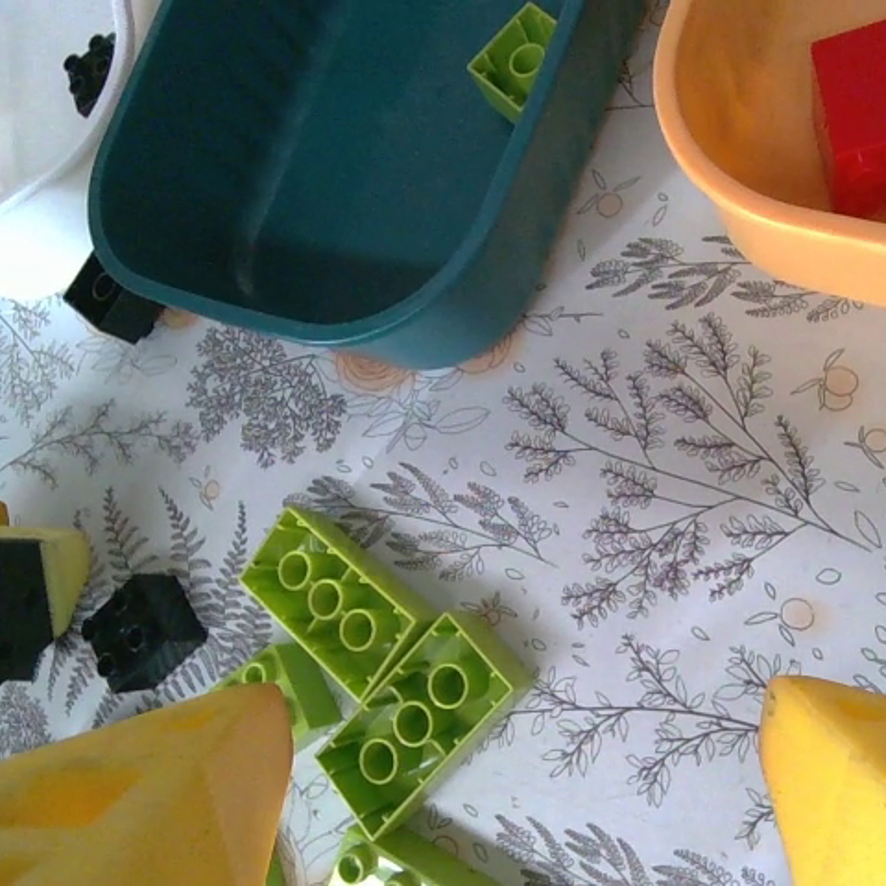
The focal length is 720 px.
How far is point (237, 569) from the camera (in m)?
0.275
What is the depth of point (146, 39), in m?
0.254
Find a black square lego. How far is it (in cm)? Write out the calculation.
Position in the image: (144, 632)
Opposite edges: (111, 598), (174, 667)
Size in pixels = √((174 − 111)² + (667 − 598)²) = 93 px
Physical size ≈ 3.4 cm
Distance = focal length × physical size ÷ size in pixels = 720 × 3.4 ÷ 93 = 26.3 cm
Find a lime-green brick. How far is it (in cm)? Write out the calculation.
Position in the image: (443, 696)
Opposite edges: (347, 802), (496, 638)
Size in pixels = √((496 − 347)² + (802 − 638)²) = 222 px
Physical size ≈ 6.6 cm
Distance = focal length × physical size ÷ size in pixels = 720 × 6.6 ÷ 222 = 21.4 cm
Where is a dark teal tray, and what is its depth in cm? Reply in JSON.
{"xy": [309, 174], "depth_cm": 29.9}
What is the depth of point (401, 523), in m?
0.254
